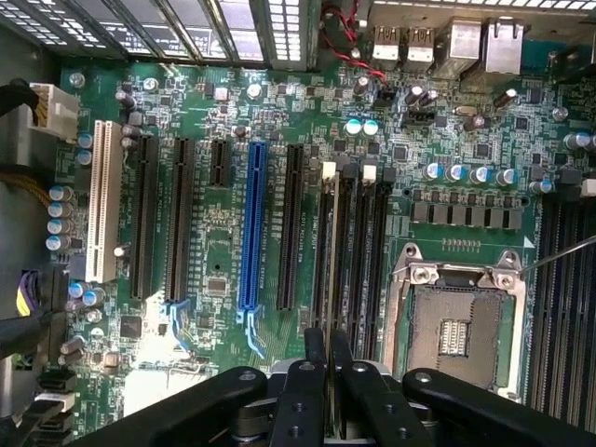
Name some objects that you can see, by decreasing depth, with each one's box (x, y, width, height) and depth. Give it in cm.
- green motherboard: [61, 42, 535, 395]; 20.4 cm
- white power connector: [28, 83, 52, 58]; 18.8 cm
- red wire: [321, 0, 66, 84]; 17.9 cm

